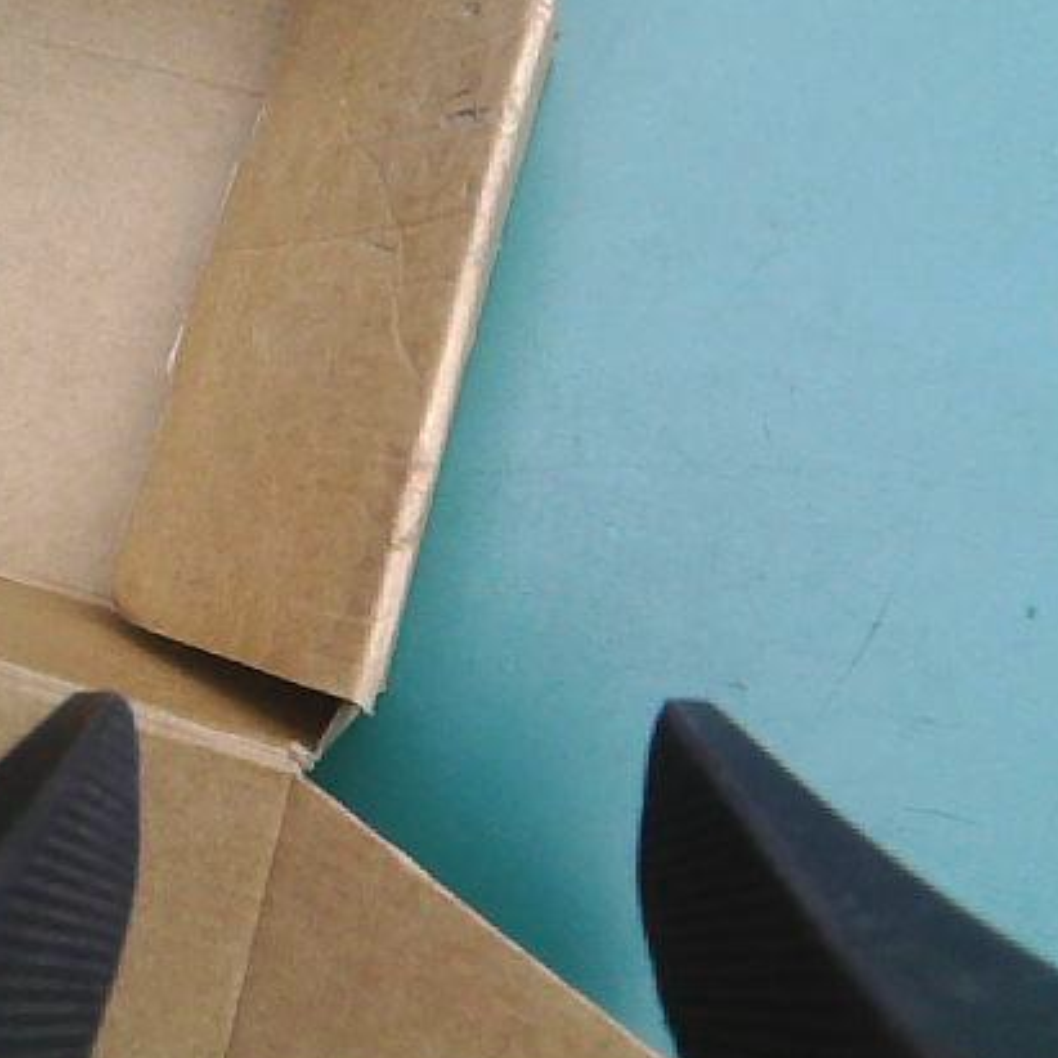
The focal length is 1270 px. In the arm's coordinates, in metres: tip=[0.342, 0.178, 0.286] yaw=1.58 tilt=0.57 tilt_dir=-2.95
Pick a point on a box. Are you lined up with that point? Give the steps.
Box: at (32, 343)
Going straight down, the gripper lands at: (465, 739)
Offset right in the image ≈ -0.117 m
Offset up in the image ≈ 0.100 m
Image right, in the arm's axes = (cos(yaw), sin(yaw)) = (cos(1.58), sin(1.58)) = (-0.009, 1.000)
Image up, in the arm's axes = (-sin(yaw), cos(yaw)) = (-1.000, -0.009)
Move = offset right * image right + offset up * image up = -0.117 * (-0.009, 1.000) + 0.100 * (-1.000, -0.009) = (-0.099, -0.118) m
New position = tip + move = (0.342, 0.178) + (-0.099, -0.118) = (0.243, 0.060) m
Length of the move = sqrt((-0.099)^2 + (-0.118)^2) = 0.154 m
Lined up (within 0.02 m)? 0.154 >= 0.02, so no
